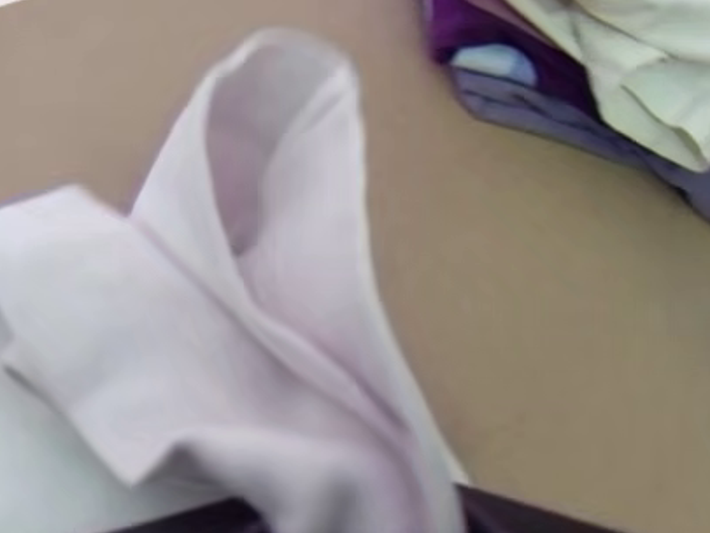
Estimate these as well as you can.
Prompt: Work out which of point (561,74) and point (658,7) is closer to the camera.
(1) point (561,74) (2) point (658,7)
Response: (2) point (658,7)

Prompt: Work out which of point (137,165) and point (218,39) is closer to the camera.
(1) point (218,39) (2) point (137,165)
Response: (2) point (137,165)

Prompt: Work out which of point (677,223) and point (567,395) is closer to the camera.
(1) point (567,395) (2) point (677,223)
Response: (1) point (567,395)

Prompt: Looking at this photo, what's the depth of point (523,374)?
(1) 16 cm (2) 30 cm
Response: (2) 30 cm

